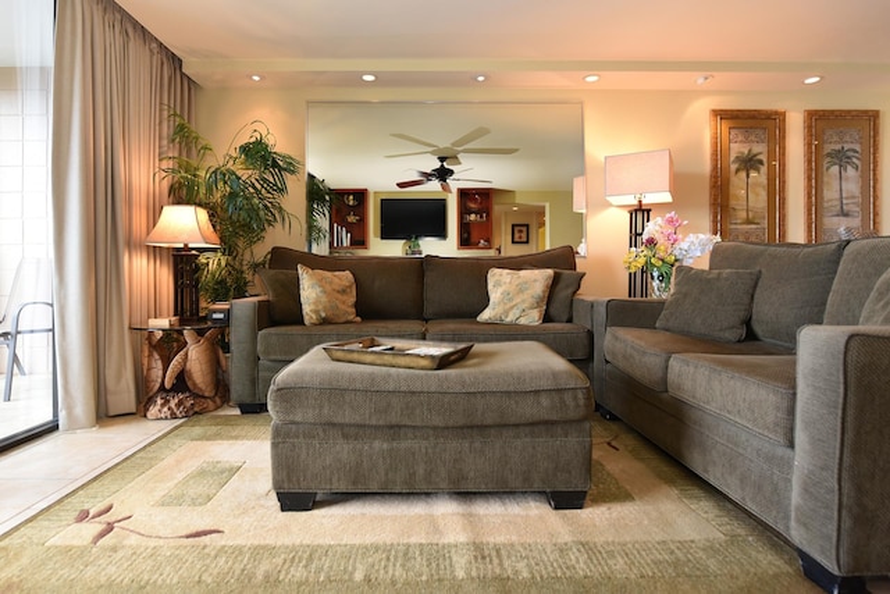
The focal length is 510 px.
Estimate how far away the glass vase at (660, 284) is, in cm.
307.4
